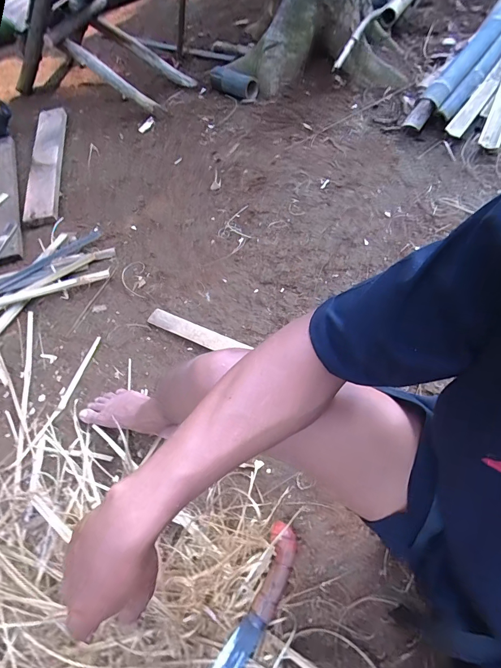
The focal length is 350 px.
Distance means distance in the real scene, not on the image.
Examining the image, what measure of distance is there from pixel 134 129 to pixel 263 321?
45.86 inches

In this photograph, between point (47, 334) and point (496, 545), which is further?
point (47, 334)

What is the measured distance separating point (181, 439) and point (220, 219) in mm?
923

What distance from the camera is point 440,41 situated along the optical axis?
130.3 cm

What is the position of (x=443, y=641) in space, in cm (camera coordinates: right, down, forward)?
(18.6, 29.5, 35.0)

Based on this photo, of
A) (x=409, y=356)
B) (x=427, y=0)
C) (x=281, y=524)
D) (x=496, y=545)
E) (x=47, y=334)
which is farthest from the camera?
(x=427, y=0)

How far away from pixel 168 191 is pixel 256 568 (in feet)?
3.64

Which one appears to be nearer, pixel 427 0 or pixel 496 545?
pixel 496 545

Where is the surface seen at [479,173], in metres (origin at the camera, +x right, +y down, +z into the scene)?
(0.660, -0.461, 1.000)

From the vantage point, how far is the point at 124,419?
2.355 ft

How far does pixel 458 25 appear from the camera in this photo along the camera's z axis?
132.3cm

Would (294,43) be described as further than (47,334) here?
Yes

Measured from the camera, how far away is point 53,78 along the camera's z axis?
5.818 ft

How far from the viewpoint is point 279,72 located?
5.094 ft

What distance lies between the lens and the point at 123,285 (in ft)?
3.28

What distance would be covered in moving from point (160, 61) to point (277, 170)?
0.95 meters

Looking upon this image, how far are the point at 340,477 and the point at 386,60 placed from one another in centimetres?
162.7

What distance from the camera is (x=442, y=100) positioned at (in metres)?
1.08

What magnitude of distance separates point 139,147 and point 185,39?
1.04 meters

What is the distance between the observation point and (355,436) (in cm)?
38.2

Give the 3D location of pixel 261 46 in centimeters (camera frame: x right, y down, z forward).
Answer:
(5.3, -136.3, 162.5)

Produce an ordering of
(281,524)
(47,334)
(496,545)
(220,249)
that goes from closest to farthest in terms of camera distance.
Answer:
1. (496,545)
2. (281,524)
3. (47,334)
4. (220,249)

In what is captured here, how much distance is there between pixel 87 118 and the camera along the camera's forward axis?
154.7 centimetres
